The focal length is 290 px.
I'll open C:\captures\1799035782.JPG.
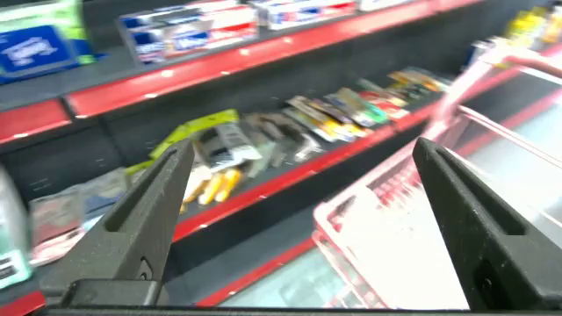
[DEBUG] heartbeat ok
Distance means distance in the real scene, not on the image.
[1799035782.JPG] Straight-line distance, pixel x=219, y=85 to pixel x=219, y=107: eight centimetres.
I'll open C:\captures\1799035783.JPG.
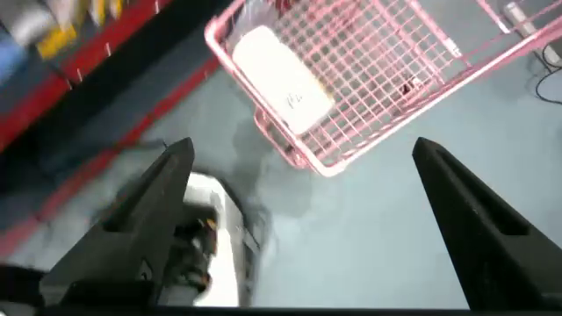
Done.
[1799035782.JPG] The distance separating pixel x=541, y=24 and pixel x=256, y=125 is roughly one hundred thirty-two centimetres.
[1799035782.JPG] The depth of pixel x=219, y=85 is ninety centimetres.
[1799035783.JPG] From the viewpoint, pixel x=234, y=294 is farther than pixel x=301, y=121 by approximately fifty centimetres.
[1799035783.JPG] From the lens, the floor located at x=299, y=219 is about one hundred fifteen centimetres away.
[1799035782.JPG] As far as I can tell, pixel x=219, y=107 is ninety-four centimetres from the camera.
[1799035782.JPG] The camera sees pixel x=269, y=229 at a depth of one hundred sixteen centimetres.
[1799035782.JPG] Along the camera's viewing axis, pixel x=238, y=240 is one hundred thirteen centimetres out.
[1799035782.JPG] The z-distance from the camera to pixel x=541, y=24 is one hundred twenty-three centimetres.
